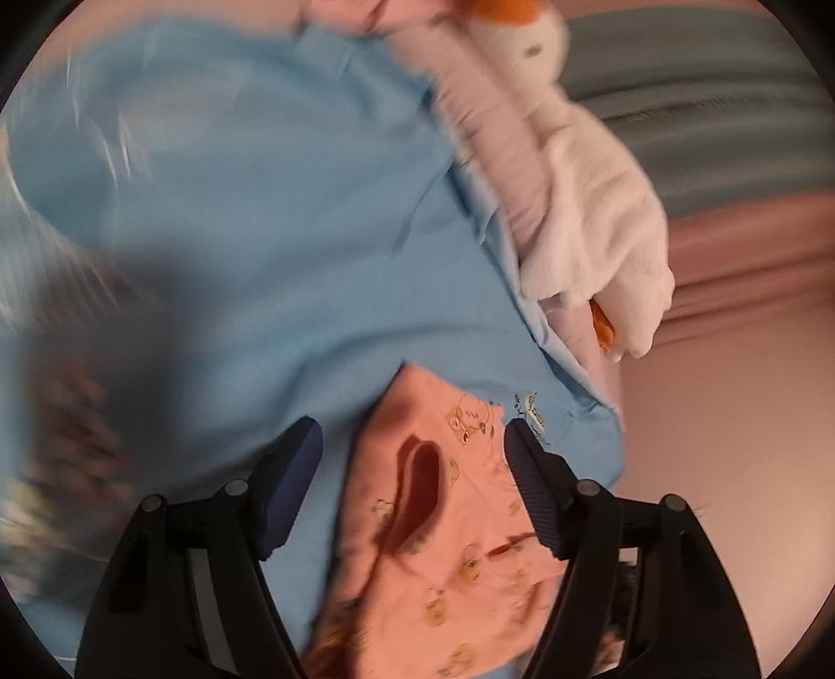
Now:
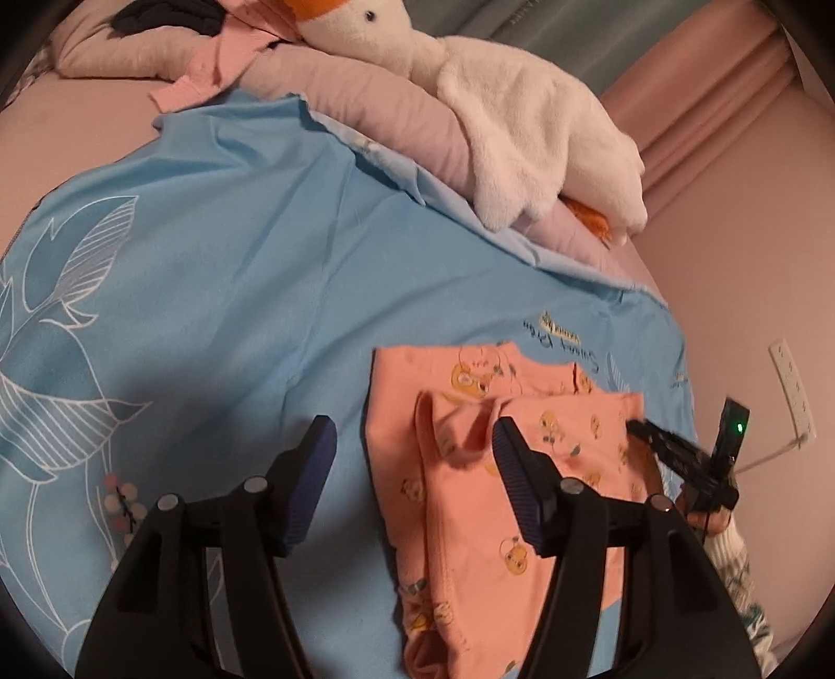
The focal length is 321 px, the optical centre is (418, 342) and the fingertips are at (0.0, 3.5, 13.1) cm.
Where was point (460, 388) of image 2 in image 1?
[451, 429]
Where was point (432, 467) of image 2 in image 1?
[405, 494]
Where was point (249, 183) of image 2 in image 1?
[353, 131]
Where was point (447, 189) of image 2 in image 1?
[509, 238]
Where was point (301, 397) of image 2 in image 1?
[322, 376]
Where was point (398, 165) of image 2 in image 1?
[483, 195]
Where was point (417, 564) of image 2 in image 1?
[356, 583]
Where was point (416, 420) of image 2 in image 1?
[410, 442]
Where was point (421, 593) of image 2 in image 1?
[349, 612]
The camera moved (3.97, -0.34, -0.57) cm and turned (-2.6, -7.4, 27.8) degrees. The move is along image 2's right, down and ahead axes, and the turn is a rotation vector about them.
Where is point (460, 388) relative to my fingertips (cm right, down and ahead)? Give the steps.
Same point in image 1: (451, 429)
Lens distortion: small
With the camera's turn undone = (451, 429) rotated by (2.6, 7.4, -27.8) degrees = (526, 381)
Shift in x = 526 - 460 = 66 px
Pixels from centre = 526 - 418 = 108 px
Depth = (focal length * move right - pixels from centre * move ahead) / shift = (321 * 3.97 - 108 * (-0.57)) / 66 = (1274.37 - (-61.56)) / 66 = 1335.93 / 66 = 20.2 cm
Right of the camera = (x - centre x) * depth / focal length = (460 - 418) * 20.2 / 321 = 2.6 cm
Down from the camera = (y - centre y) * depth / focal length = (388 - 342) * 20.2 / 321 = 2.9 cm
Offset = (right, down, depth) - fingertips = (2.6, 2.9, 20.2) - (0.0, 3.5, 13.1) = (2.6, -0.6, 7.1) cm
Would closing now pinch that exact spot? no
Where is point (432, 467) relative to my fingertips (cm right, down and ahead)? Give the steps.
Same point in image 1: (405, 494)
Lens distortion: small
With the camera's turn undone = (405, 494) rotated by (2.6, 7.4, -27.8) degrees = (514, 458)
Shift in x = 514 - 432 = 82 px
Pixels from centre = 514 - 418 = 96 px
Depth = (focal length * move right - pixels from centre * move ahead) / shift = (321 * 3.97 - 96 * (-0.57)) / 82 = (1274.37 - (-54.72)) / 82 = 1329.09 / 82 = 16.2 cm
Right of the camera ≈ 0.7 cm
Down from the camera ≈ 6.6 cm
Offset = (right, down, depth) - fingertips = (0.7, 6.6, 16.2) - (0.0, 3.5, 13.1) = (0.7, 3.1, 3.1) cm
Would closing now pinch that exact spot? no
